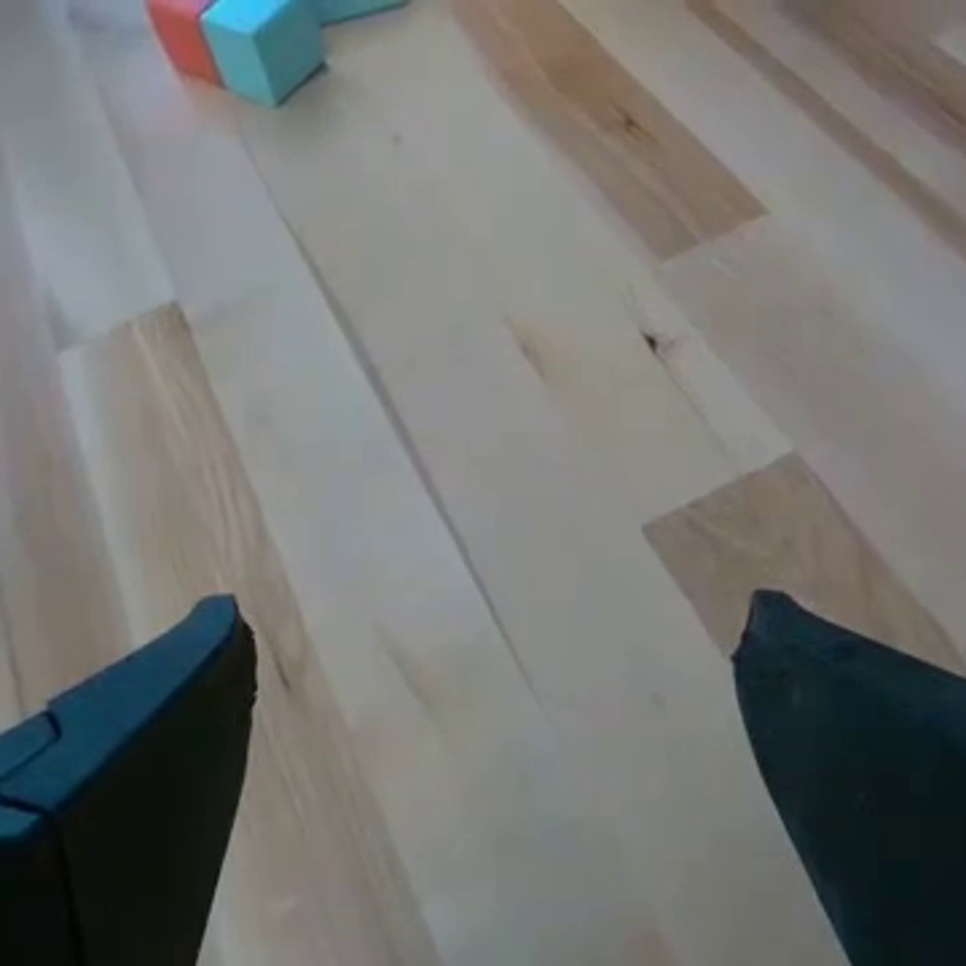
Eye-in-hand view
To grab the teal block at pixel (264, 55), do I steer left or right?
Left!
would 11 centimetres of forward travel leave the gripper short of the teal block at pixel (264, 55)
yes
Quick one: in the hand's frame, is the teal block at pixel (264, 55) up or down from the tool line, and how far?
Up: 9.8 centimetres
